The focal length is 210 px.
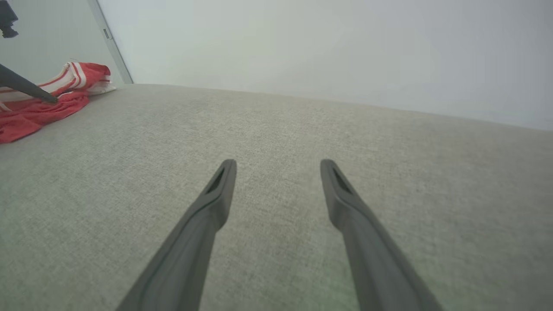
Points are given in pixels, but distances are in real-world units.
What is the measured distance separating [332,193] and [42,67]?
0.940m

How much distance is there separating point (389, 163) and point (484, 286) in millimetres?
94

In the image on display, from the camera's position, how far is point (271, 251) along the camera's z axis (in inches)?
4.50

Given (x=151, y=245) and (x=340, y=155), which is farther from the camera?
(x=340, y=155)

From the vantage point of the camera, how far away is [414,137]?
0.654 feet

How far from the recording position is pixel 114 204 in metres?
0.153

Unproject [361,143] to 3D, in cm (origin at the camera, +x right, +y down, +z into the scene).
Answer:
(8.0, -0.9, 19.4)

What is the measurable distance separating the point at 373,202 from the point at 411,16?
0.395 m

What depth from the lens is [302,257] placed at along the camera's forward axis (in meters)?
0.110

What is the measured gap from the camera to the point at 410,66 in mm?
399

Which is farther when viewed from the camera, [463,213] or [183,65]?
[183,65]

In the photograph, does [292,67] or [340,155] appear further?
[292,67]

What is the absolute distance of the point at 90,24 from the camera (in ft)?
2.229

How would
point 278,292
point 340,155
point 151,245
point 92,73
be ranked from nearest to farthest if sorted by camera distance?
point 278,292 < point 151,245 < point 340,155 < point 92,73

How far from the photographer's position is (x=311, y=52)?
0.469 meters

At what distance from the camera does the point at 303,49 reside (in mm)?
474

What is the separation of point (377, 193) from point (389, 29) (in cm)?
38.3

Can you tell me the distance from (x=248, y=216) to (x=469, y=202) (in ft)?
0.468

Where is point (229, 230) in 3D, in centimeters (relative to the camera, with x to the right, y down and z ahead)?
(-2.8, 4.7, 12.7)

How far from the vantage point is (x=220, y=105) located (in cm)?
30.5

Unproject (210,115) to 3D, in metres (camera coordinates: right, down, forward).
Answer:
(-0.083, -0.049, 0.271)

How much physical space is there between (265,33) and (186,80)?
343 millimetres

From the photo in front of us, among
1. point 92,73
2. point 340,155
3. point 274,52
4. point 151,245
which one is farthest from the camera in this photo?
point 274,52
